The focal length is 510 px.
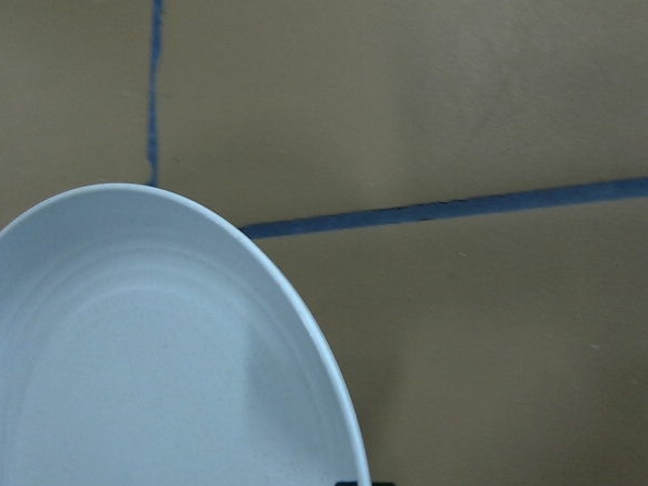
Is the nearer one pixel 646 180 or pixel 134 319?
pixel 134 319

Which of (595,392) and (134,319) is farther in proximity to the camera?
(595,392)

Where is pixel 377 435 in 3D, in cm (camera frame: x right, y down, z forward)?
(2.9, 10.3, 27.0)

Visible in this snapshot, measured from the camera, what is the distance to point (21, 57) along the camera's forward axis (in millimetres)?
415

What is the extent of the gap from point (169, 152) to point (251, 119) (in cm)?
6.4

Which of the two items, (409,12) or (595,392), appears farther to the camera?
(409,12)

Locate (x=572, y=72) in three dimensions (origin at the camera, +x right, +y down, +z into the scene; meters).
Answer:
(0.132, -0.091, 0.269)

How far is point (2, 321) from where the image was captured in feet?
0.685

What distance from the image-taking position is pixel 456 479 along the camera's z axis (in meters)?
0.255

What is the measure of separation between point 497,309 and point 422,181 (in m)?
0.081

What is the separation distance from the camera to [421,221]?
28.3cm

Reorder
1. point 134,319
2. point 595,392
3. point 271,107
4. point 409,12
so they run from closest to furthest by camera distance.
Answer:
point 134,319 → point 595,392 → point 409,12 → point 271,107

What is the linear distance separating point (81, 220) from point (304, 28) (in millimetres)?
206

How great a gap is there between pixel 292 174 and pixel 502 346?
0.157 m

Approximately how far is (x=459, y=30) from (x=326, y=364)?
22.7 centimetres

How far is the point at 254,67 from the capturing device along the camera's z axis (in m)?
0.336

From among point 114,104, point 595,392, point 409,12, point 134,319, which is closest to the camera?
point 134,319

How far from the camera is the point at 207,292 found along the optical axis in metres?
0.182

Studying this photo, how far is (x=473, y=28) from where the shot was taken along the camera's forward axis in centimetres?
29.0

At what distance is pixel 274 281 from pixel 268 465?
0.206 feet

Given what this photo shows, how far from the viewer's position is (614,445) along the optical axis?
0.771ft

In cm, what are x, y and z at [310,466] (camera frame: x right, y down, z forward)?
(-0.4, 7.3, 16.4)

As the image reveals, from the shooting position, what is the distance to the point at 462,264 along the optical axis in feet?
0.891
